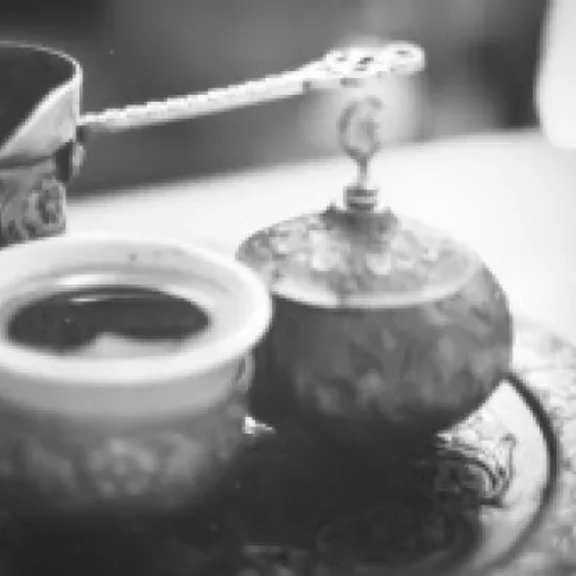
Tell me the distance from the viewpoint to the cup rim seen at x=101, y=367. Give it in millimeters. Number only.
457
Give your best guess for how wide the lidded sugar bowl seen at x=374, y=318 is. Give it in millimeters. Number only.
85
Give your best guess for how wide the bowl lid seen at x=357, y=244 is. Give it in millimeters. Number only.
58
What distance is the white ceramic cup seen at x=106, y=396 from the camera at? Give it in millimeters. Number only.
460
